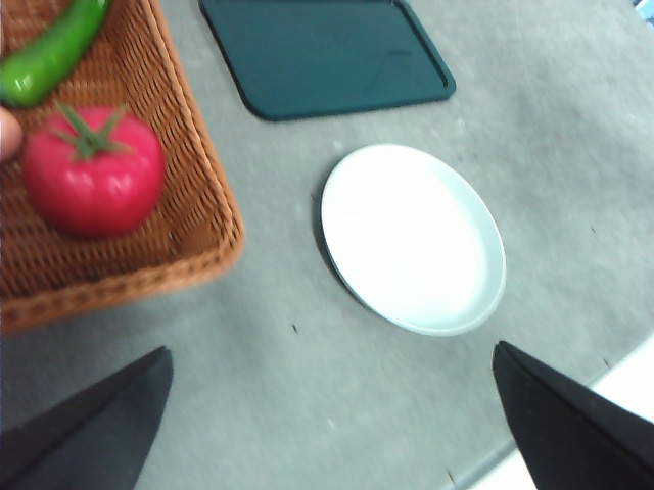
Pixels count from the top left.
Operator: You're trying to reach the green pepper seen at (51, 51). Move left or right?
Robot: left
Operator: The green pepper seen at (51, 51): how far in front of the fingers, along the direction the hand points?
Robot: 253 mm
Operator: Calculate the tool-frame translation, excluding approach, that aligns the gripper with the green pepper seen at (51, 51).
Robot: left: 202 mm, up: 85 mm
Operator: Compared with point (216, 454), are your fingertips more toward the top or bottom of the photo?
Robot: top
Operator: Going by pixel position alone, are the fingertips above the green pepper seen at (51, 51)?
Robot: no
